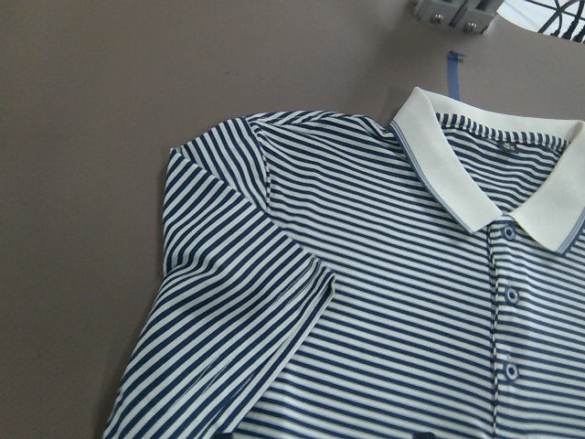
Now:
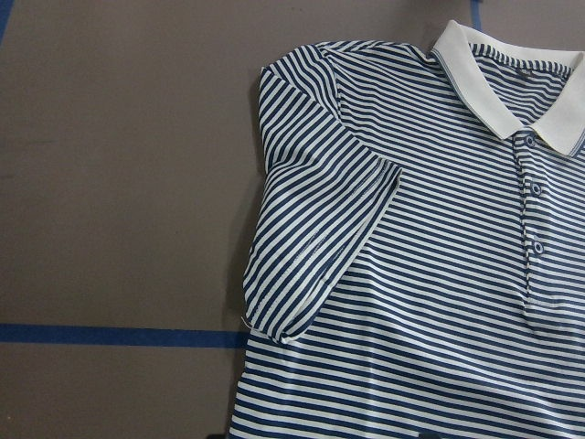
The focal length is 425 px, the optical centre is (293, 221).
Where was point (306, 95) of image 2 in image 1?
[223, 182]
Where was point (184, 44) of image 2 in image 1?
[89, 118]
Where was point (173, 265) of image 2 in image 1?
[23, 402]
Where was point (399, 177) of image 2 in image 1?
[336, 281]
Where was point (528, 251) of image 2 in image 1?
[498, 377]
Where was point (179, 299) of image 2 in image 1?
out of view
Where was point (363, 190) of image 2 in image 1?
[286, 300]
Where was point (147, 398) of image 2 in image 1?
out of view
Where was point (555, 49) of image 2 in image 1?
[548, 118]
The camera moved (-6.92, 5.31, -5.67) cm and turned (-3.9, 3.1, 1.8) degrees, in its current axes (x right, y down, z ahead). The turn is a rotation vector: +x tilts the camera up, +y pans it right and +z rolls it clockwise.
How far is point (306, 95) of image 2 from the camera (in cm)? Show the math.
Same point in image 1: (223, 182)
Lens distortion: small
Corrected for the turn = (223, 182) rotated by (3.9, -3.1, -1.8) degrees = (197, 155)
Disparity in x = 197 − 306 = -109 px
Pixels from centre = 197 − 293 = -96 px
Depth = (focal length × move right − pixels from centre × move ahead) ÷ disparity = (425 × (-6.92) − (-96) × (-5.67)) ÷ (-109) = (-2941 − 544.32) ÷ (-109) = -3485.32 ÷ (-109) = 32.0 cm
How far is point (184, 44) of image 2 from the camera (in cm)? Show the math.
Same point in image 1: (89, 118)
Lens distortion: small
Corrected for the turn = (89, 118) rotated by (3.9, -3.1, -1.8) degrees = (52, 91)
Disparity in x = 52 − 184 = -132 px
Pixels from centre = 52 − 293 = -241 px
Depth = (focal length × move right − pixels from centre × move ahead) ÷ disparity = (425 × (-6.92) − (-241) × (-5.67)) ÷ (-132) = (-2941 − 1366.47) ÷ (-132) = -4307.47 ÷ (-132) = 32.6 cm
